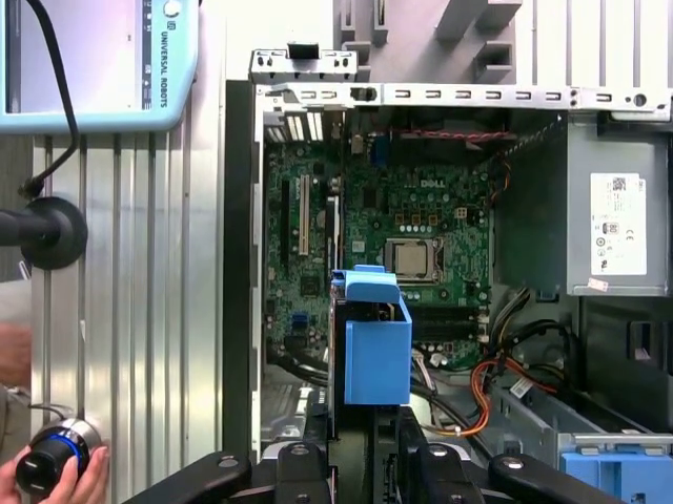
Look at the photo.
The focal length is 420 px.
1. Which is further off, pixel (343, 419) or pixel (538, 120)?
Pixel (538, 120)
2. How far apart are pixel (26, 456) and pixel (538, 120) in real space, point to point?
57.9 centimetres
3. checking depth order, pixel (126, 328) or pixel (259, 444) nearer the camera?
Pixel (259, 444)
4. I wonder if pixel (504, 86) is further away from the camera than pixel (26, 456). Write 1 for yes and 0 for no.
0
